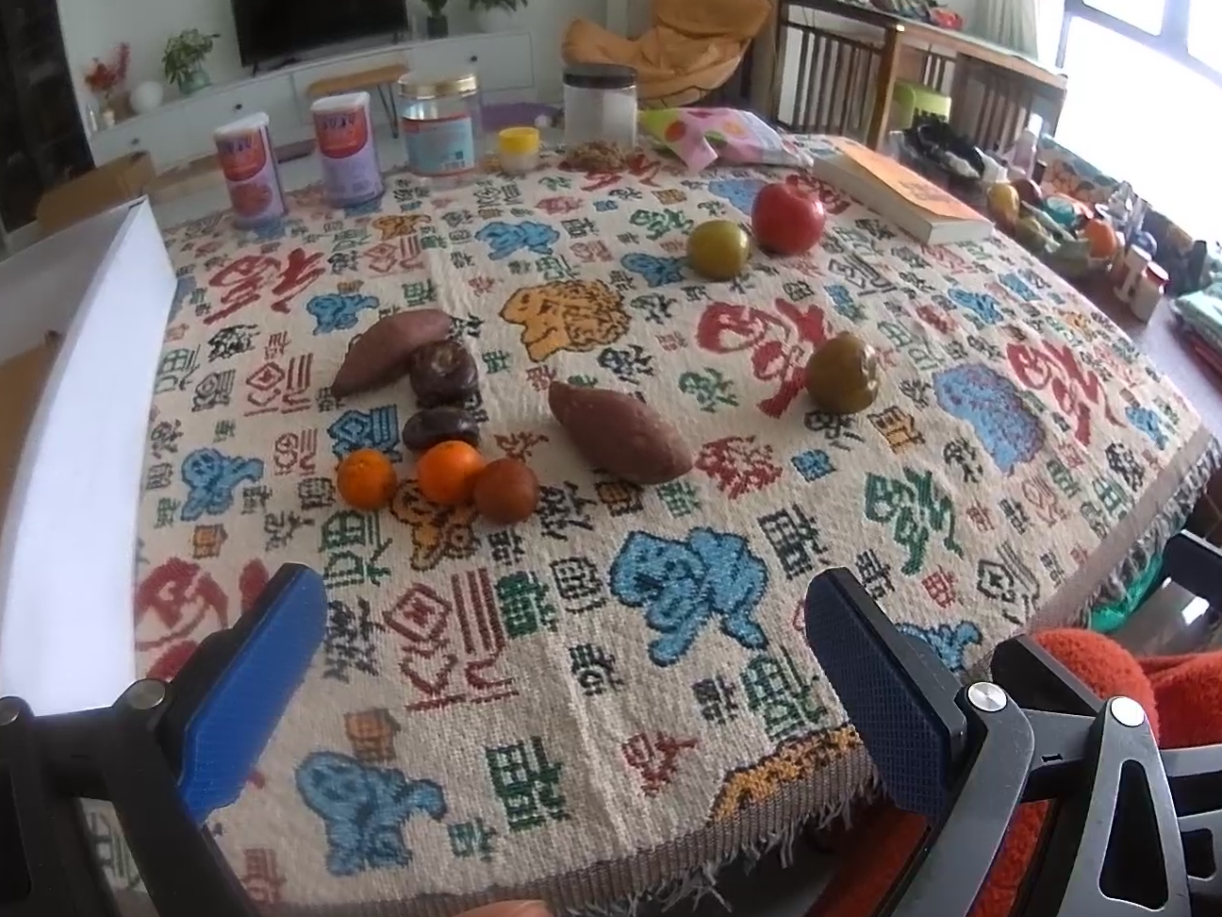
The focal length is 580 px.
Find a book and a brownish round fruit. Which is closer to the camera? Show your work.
Book: pixel (880, 182), depth ≈ 56.4 cm
Brownish round fruit: pixel (508, 485), depth ≈ 27.7 cm
Compare the depths: 27.7 < 56.4
Closer: brownish round fruit
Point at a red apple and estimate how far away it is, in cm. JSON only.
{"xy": [785, 212], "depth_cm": 46.2}
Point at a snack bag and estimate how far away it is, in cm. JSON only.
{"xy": [701, 135], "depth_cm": 61.1}
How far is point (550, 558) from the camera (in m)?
0.273
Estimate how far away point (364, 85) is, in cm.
224.6
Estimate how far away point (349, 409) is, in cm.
35.3
